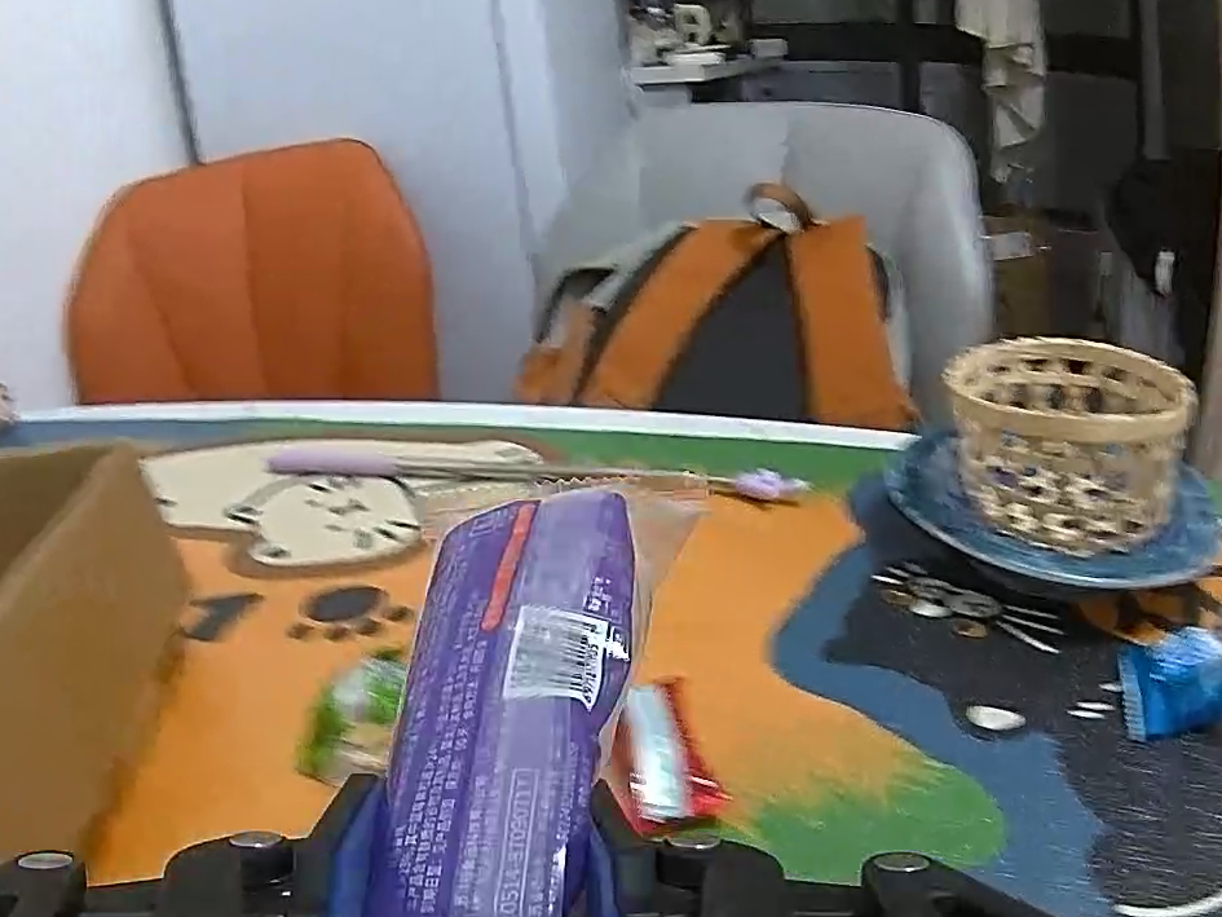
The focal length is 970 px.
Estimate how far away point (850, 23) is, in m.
2.663
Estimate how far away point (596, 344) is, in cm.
84.4
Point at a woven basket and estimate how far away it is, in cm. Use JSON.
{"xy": [1067, 432], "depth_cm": 31.6}
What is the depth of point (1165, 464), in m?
0.321
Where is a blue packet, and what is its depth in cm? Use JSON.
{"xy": [1196, 678], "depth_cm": 26.8}
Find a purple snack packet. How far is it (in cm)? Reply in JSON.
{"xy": [521, 653], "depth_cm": 13.9}
